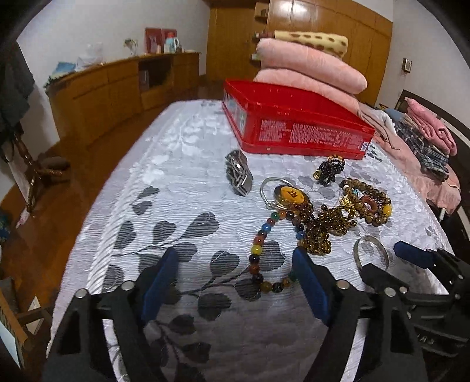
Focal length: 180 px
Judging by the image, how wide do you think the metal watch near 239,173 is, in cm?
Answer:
Probably around 2.2 cm.
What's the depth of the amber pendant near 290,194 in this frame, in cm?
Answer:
Looks like 17.0 cm.
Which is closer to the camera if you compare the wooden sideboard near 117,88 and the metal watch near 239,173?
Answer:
The metal watch, by the look of it.
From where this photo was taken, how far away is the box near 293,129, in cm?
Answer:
Somewhere near 21.4 cm.
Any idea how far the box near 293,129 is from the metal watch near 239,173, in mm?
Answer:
Roughly 104 mm.
